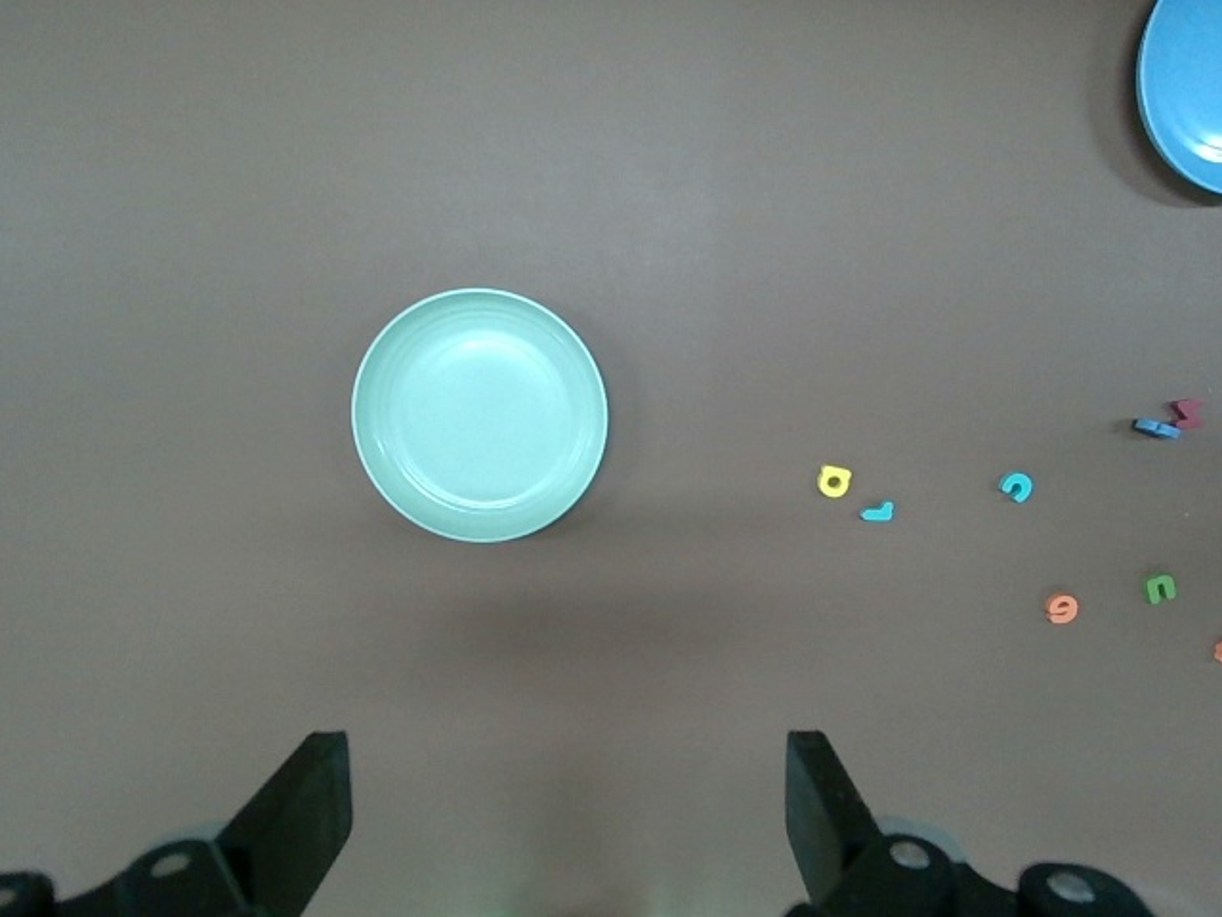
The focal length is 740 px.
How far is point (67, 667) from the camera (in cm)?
61.9
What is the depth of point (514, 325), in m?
0.580
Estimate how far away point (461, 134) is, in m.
0.563
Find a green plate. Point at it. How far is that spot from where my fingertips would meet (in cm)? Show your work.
Where the fingertips would meet: at (570, 746), depth ≈ 16.4 cm
Green plate: at (480, 413), depth ≈ 59.2 cm
Ahead = object depth - fingertip depth = 59.2 - 16.4 = 42.8 cm
Right of the fingertips ≈ -9.9 cm
Down from the fingertips ≈ -10.5 cm
Straight-line distance = sqrt(ahead^2 + right^2 + down^2) = sqrt(42.8^2 + (-9.9)^2 + (-10.5)^2) = 45.2 cm
